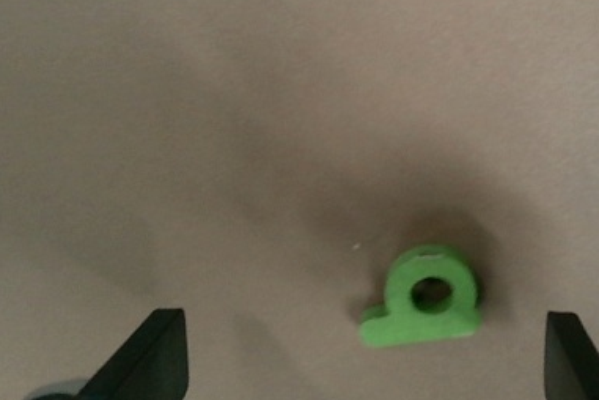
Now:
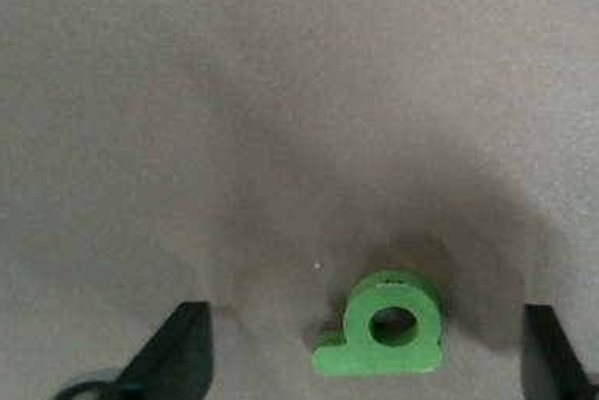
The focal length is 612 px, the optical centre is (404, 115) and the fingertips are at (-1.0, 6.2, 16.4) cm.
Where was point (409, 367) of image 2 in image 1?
[450, 333]
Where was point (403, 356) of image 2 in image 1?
[443, 322]
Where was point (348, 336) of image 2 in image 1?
[390, 308]
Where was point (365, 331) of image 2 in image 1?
[406, 302]
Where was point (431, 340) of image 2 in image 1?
[469, 306]
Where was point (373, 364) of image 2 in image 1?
[416, 332]
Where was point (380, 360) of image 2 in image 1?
[422, 328]
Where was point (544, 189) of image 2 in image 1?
[561, 157]
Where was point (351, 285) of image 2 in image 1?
[390, 261]
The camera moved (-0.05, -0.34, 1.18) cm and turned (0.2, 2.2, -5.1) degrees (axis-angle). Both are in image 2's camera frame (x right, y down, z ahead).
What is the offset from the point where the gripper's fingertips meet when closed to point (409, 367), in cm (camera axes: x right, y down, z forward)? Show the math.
Same point in image 1: (450, 333)
Lens distortion: small
With the camera's turn undone = (450, 333) rotated by (-0.2, -2.2, 5.1) degrees = (407, 337)
Shift in y = 337 − 367 = -30 px
Pixels from centre = 337 − 115 = 222 px
Depth = (focal length × move down − pixels from centre × move ahead) / shift = (612 × (-0.34) − 222 × 1.18) / (-30) = (-208.08 − 261.96) / (-30) = -470.04 / (-30) = 15.7 cm
Right of the camera = (x − centre x) × depth / focal length = (409 − 404) × 15.7 / 612 = 0.1 cm
Down from the camera = (y − centre y) × depth / focal length = (367 − 115) × 15.7 / 612 = 6.5 cm
From the fingertips = (right, down, depth) − fingertips = (0.1, 6.5, 15.7) − (-1.0, 6.2, 16.4) = (1.1, 0.3, -0.7) cm
Between the fingers? yes
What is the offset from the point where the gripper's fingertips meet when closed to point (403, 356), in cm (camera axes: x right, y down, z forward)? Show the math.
Same point in image 1: (443, 322)
Lens distortion: small
With the camera's turn undone = (443, 322) rotated by (-0.2, -2.2, 5.1) degrees = (401, 326)
Shift in y = 326 − 356 = -30 px
Pixels from centre = 326 − 115 = 211 px
Depth = (focal length × move down − pixels from centre × move ahead) / shift = (612 × (-0.34) − 211 × 1.18) / (-30) = (-208.08 − 248.98) / (-30) = -457.06 / (-30) = 15.2 cm
Right of the camera = (x − centre x) × depth / focal length = (403 − 404) × 15.2 / 612 = 0.0 cm
Down from the camera = (y − centre y) × depth / focal length = (356 − 115) × 15.2 / 612 = 6.0 cm
From the fingertips = (right, down, depth) − fingertips = (0.0, 6.0, 15.2) − (-1.0, 6.2, 16.4) = (1.0, -0.2, -1.2) cm
Between the fingers? yes
